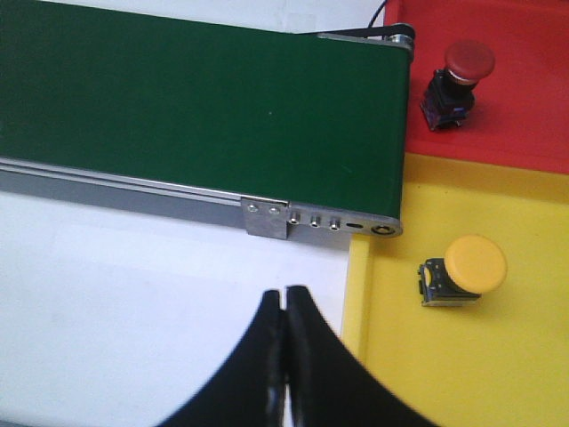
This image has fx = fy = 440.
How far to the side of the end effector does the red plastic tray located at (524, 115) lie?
I'd say 0.221 meters to the right.

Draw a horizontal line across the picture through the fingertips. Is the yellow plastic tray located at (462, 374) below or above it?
In the picture, the yellow plastic tray located at (462, 374) is below the fingertips.

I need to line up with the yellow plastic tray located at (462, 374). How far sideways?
0.127 meters to the right or so.

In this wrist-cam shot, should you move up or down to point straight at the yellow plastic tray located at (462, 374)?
Direction: down.

